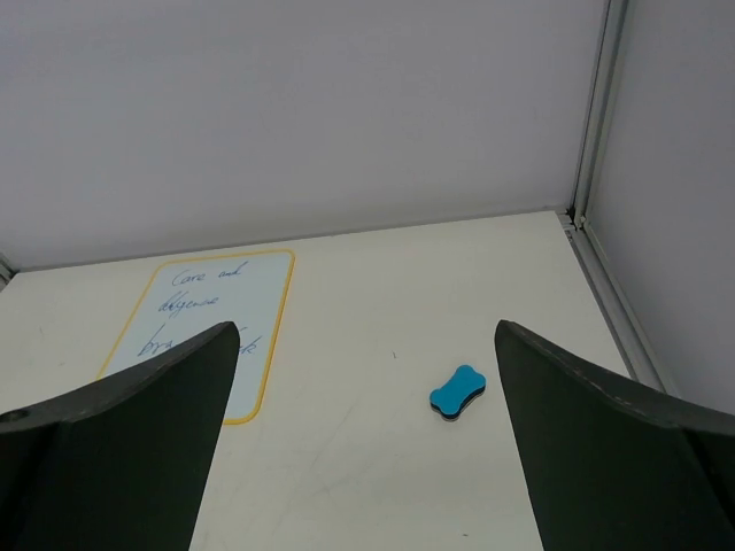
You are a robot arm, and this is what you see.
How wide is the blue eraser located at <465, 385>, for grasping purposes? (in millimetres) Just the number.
34

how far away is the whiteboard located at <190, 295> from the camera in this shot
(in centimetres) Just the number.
80.2

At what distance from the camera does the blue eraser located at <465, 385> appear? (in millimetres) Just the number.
553

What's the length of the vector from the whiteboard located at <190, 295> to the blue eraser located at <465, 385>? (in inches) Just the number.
20.3

